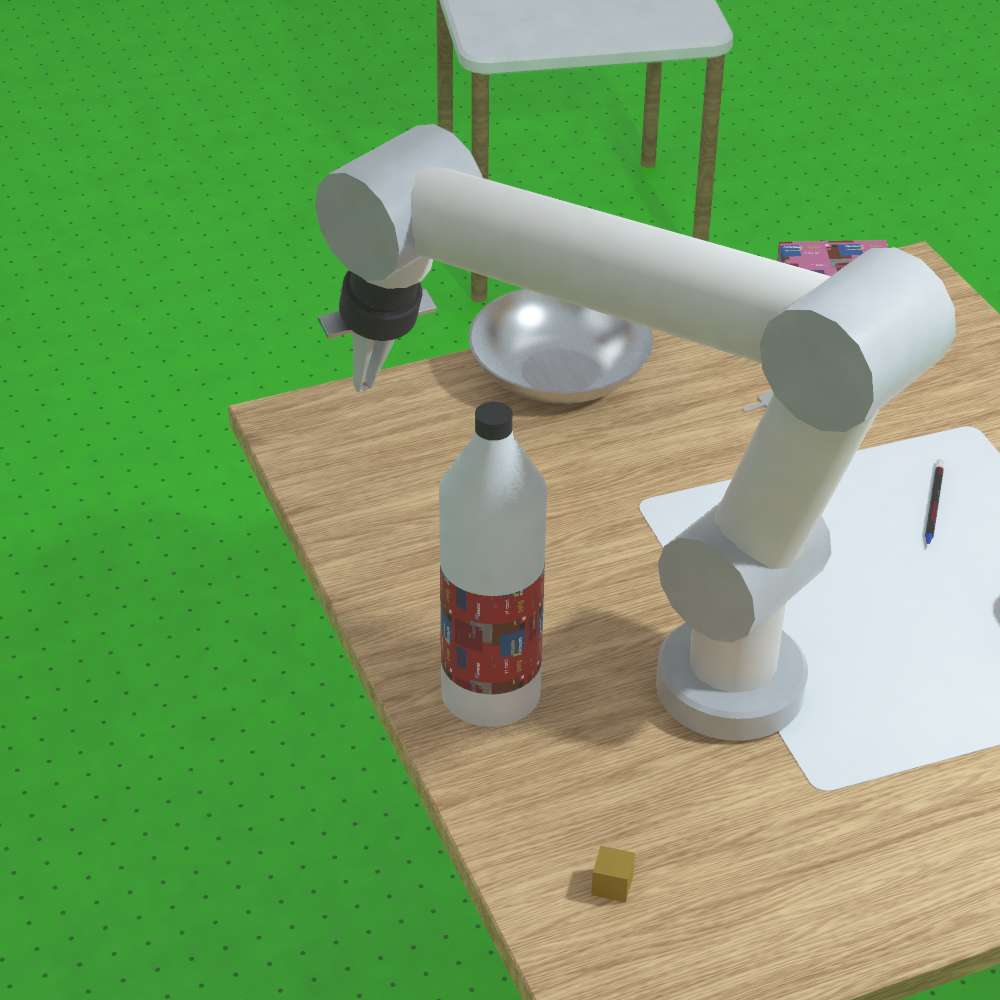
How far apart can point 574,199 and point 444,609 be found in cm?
213.9

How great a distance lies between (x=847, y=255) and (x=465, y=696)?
76.3 centimetres

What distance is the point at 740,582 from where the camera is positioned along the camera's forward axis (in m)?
1.694

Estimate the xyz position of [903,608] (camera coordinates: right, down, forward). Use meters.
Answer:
(0.374, 0.100, 1.944)

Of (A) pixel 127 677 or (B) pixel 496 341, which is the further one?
(A) pixel 127 677

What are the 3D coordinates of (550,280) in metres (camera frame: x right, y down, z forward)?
(0.040, -0.176, 1.680)

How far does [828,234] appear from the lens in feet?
12.219

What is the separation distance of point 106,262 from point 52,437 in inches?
19.14

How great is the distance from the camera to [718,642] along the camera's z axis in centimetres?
177.8

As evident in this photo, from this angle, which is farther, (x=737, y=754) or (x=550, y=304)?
(x=550, y=304)

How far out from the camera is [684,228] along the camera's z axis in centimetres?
373.4

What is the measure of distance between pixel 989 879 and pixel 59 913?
1281mm

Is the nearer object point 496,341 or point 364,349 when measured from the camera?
point 364,349

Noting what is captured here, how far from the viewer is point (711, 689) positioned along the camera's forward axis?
1.812m

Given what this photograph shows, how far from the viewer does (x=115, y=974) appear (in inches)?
97.97

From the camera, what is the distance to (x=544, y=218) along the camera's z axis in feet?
5.521

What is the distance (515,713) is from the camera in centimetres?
182.3
